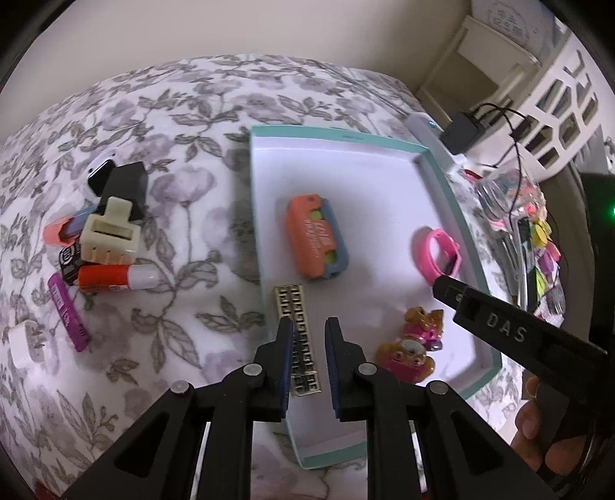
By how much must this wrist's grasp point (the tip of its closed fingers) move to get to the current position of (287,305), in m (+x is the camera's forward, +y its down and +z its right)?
(0.031, -0.006, -0.013)

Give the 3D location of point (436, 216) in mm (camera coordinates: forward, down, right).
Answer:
(253, -58, 159)

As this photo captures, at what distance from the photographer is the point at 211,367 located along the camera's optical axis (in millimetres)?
150

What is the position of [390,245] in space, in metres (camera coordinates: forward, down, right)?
(0.218, -0.018, 0.081)

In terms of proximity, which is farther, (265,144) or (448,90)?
(448,90)

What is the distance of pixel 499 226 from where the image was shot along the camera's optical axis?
327 mm

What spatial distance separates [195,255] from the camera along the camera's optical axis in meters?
0.176

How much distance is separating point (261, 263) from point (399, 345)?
11.9 cm

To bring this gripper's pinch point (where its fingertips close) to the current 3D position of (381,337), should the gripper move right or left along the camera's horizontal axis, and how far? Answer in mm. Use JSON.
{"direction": "right", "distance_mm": 63}

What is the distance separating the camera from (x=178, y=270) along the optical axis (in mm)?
168

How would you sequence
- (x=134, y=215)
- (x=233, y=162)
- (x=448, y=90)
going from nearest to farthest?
(x=134, y=215), (x=233, y=162), (x=448, y=90)

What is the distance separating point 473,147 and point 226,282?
441 mm

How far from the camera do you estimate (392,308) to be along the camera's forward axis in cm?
19.6

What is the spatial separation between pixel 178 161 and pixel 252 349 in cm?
19.5

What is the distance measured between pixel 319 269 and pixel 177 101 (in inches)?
11.71

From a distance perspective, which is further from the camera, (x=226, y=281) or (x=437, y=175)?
(x=437, y=175)

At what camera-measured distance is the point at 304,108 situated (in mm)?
271

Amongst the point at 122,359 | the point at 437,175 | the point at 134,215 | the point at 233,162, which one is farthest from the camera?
the point at 437,175

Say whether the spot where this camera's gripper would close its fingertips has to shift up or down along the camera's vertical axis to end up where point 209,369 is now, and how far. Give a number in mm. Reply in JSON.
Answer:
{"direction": "down", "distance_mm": 42}

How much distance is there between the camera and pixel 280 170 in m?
0.219

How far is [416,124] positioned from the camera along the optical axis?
0.988 feet

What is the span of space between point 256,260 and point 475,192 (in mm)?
371

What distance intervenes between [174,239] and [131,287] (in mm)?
55

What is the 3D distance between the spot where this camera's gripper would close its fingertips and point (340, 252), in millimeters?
72

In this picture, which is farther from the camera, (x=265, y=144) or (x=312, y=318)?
(x=265, y=144)

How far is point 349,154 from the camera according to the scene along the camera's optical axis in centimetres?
25.1

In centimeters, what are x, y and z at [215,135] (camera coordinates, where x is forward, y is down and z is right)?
(22.2, -14.4, -10.2)
